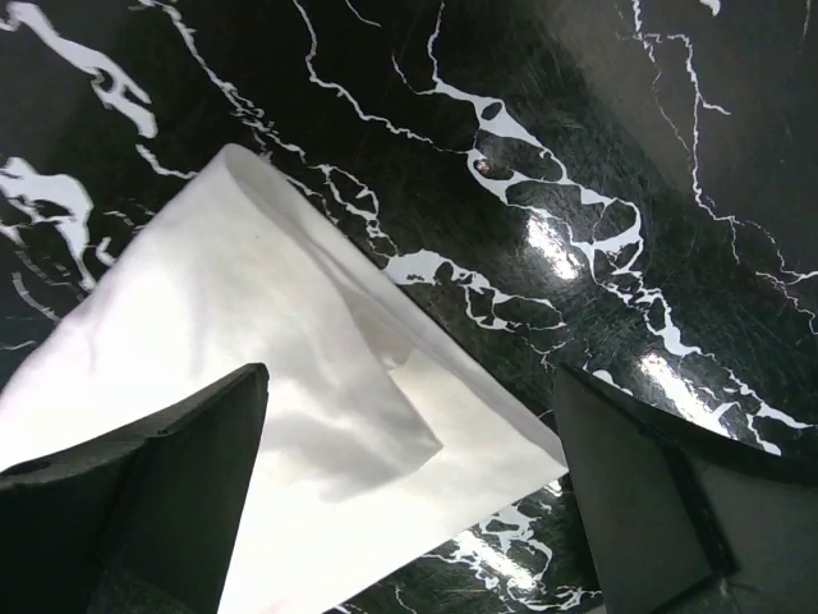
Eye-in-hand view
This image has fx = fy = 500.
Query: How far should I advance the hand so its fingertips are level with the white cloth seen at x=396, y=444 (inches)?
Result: 0.9
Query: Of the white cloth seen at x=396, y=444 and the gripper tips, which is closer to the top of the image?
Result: the gripper tips
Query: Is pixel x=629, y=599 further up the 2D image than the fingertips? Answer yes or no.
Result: no
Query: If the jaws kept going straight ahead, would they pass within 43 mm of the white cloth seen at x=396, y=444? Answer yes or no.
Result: no
